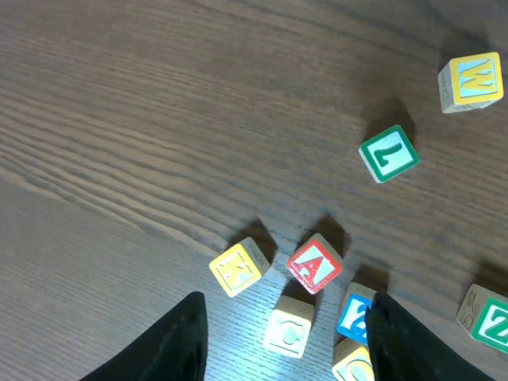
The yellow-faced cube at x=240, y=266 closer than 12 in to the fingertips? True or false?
true
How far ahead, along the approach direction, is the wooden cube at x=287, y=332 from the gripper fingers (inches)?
4.1 in
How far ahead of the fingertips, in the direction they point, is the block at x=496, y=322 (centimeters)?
9.0 cm
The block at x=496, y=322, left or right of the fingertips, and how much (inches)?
right: 5.5 in
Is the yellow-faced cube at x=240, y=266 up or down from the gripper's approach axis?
down
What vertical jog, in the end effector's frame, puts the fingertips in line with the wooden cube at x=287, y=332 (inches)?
down: 5.0 in
